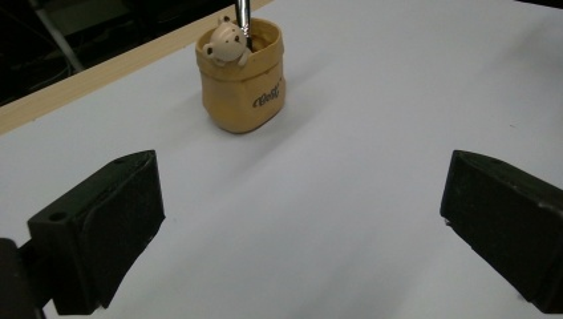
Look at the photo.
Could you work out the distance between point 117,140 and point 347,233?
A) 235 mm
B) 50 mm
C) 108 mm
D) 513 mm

A) 235 mm

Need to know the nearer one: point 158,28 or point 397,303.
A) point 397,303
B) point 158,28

A) point 397,303

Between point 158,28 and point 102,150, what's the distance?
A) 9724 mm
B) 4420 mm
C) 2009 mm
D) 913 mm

D) 913 mm

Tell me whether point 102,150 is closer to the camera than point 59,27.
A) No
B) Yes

B) Yes

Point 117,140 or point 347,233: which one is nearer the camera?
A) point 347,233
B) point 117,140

A) point 347,233

